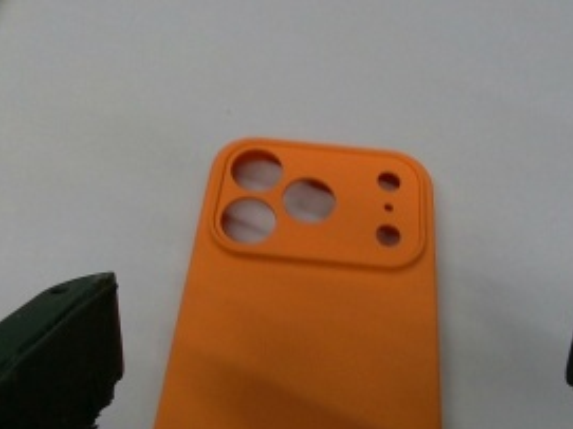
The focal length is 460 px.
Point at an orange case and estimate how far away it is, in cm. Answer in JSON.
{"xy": [299, 419], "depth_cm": 12.1}
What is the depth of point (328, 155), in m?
0.157
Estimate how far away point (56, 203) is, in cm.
15.8
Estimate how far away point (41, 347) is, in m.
0.064
